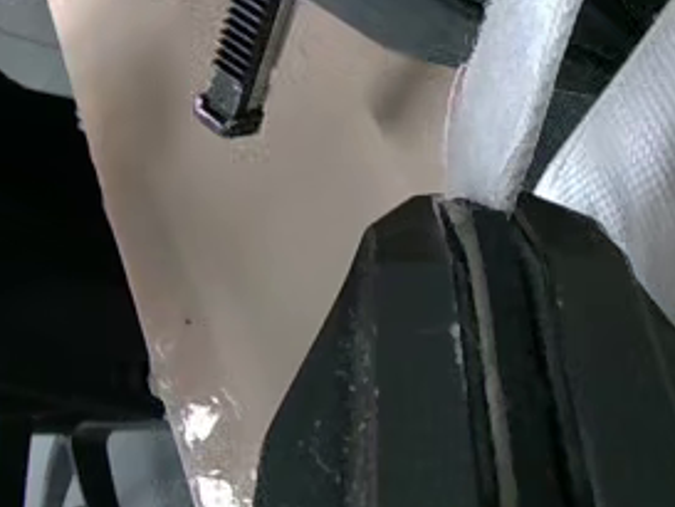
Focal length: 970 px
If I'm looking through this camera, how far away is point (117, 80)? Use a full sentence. The z-distance from the camera to point (117, 80) is 13.6 in.
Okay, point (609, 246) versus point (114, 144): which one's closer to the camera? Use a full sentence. Point (609, 246) and point (114, 144) differ in depth, and the closer of them is point (609, 246).
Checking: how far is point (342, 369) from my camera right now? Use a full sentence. Point (342, 369) appears at a camera distance of 2.7 in.
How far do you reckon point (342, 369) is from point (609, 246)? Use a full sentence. Going straight from point (342, 369) to point (609, 246) covers 1.0 in.
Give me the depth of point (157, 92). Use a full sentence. The distance from the camera to point (157, 92) is 12.8 in.
